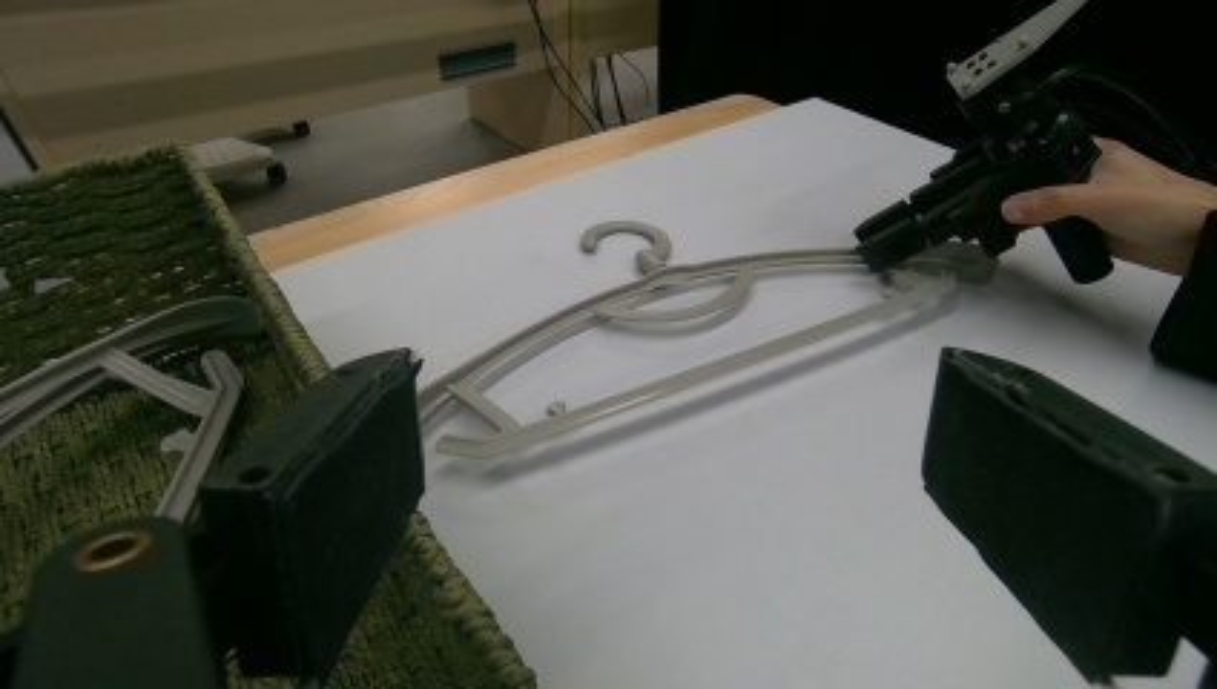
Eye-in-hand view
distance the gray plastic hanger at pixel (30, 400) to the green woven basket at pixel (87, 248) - 8 cm.
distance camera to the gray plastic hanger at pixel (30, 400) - 25 cm.
